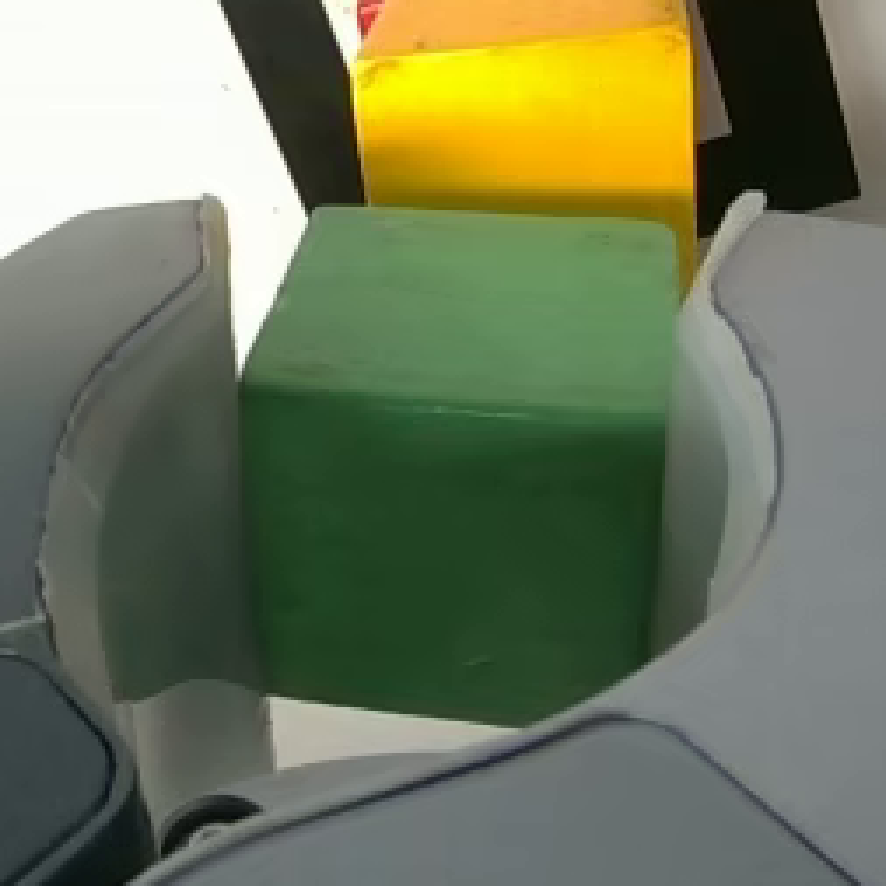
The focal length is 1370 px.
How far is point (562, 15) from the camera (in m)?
0.166
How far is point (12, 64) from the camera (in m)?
0.264
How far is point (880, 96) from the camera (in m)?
0.232
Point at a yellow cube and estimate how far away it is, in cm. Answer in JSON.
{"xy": [527, 89], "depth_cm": 16.0}
